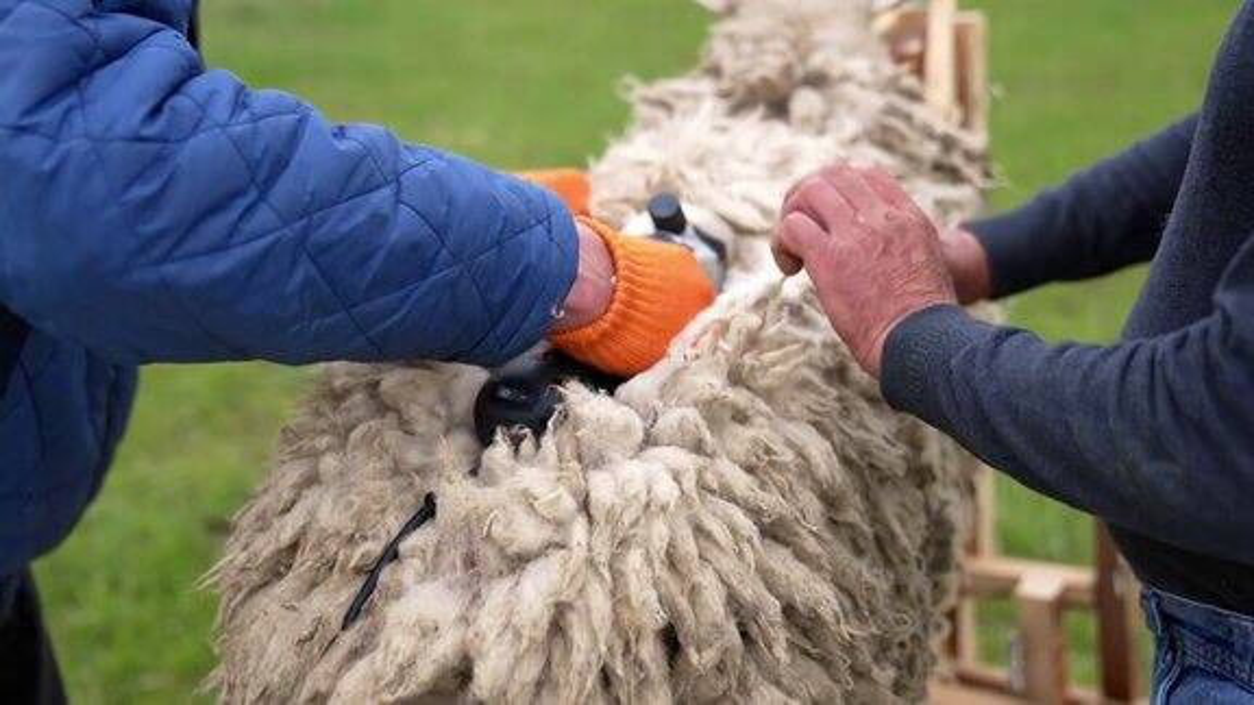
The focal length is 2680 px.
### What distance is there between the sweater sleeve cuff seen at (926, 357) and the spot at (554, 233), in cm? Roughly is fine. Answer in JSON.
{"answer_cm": 30}

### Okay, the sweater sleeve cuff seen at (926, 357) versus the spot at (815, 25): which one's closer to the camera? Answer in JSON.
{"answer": "sweater sleeve cuff seen at (926, 357)"}

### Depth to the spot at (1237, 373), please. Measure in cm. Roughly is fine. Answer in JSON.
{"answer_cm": 176}

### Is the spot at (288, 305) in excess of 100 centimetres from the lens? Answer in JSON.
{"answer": true}

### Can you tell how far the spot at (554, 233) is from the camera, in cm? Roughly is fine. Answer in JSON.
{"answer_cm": 201}

